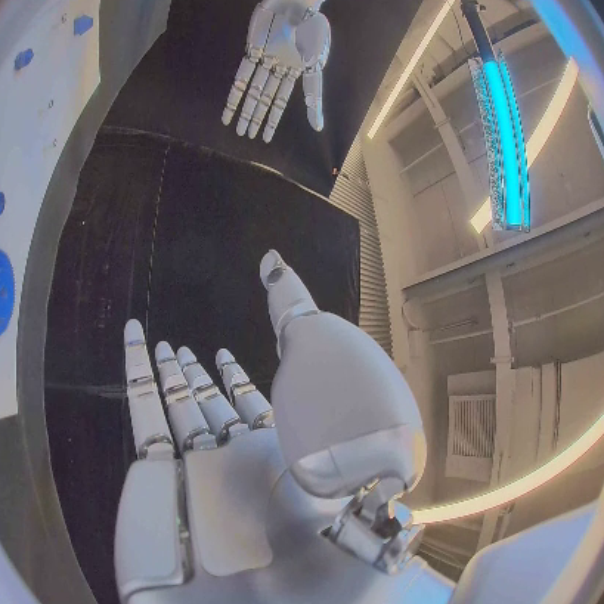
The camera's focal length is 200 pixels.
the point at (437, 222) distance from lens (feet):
7.1
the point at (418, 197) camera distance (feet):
7.8
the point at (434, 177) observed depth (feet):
7.0
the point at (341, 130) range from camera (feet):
3.4
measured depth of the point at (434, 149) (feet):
6.6
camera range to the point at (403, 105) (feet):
6.9
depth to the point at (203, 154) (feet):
2.4
